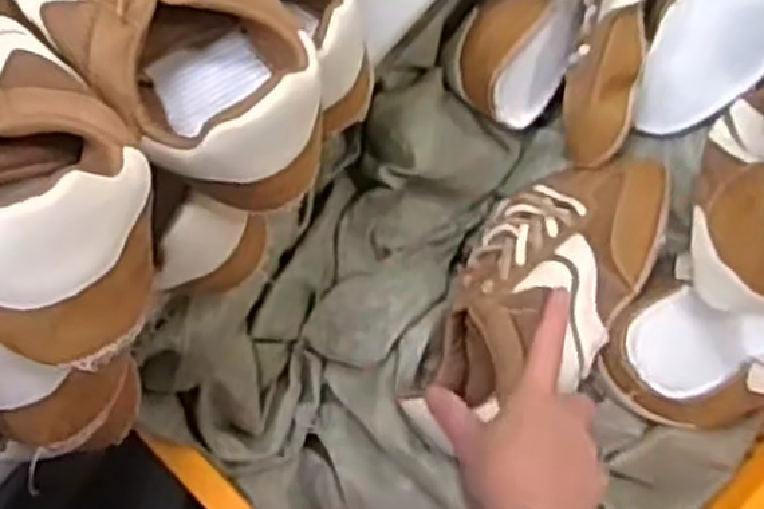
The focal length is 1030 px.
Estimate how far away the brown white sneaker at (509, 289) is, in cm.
65.7
